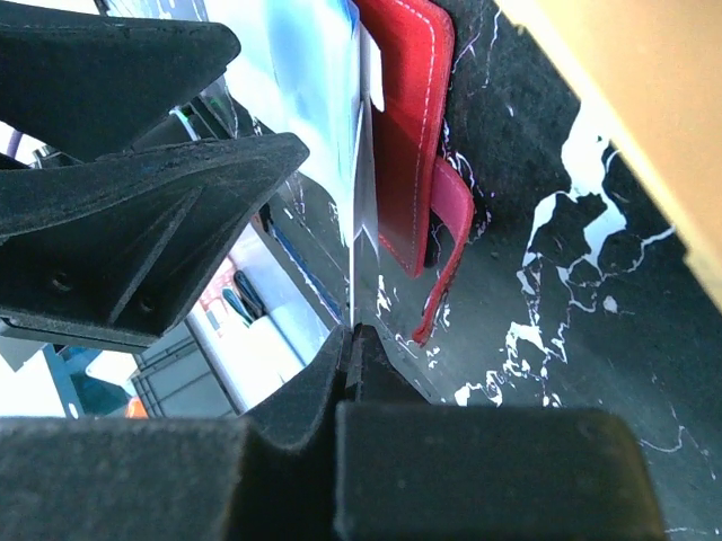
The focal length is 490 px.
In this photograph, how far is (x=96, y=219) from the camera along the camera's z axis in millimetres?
131

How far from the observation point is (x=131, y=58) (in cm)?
16.6

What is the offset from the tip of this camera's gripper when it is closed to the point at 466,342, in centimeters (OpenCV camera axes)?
(4.4, 0.9, 4.4)

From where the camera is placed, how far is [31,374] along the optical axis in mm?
2808

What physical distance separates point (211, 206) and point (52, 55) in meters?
0.069

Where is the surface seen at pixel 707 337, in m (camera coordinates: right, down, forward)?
(0.069, 0.013, 0.094)

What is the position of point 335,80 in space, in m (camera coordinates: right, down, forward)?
(-0.008, -0.058, 0.150)

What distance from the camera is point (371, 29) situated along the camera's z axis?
135mm

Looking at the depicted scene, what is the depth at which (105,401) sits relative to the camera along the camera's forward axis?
2.697m

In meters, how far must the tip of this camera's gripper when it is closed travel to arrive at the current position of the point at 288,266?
0.280

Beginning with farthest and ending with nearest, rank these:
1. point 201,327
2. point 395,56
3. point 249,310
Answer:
point 201,327 → point 249,310 → point 395,56

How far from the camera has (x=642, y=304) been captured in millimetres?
105

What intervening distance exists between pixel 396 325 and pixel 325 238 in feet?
0.228

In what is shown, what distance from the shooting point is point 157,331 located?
0.160m

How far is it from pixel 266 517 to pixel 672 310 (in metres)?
0.093

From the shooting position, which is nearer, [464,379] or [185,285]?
[185,285]

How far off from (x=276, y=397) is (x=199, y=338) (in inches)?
99.78

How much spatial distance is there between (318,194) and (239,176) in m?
0.113

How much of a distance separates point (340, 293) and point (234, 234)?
172 millimetres

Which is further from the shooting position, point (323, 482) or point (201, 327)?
point (201, 327)

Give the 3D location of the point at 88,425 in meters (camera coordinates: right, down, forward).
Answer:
(-0.018, 0.010, 0.033)

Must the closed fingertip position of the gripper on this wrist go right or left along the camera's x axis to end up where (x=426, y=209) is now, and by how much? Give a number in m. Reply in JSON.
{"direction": "right", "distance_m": 0.024}

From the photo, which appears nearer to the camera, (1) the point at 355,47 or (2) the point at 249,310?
(1) the point at 355,47

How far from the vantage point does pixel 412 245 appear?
0.180 m

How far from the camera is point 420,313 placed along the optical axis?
0.724 ft

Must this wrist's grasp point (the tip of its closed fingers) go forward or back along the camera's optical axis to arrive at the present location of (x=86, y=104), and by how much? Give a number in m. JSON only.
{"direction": "forward", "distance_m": 0.022}

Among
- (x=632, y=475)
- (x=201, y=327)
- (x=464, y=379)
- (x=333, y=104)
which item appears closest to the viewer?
(x=632, y=475)
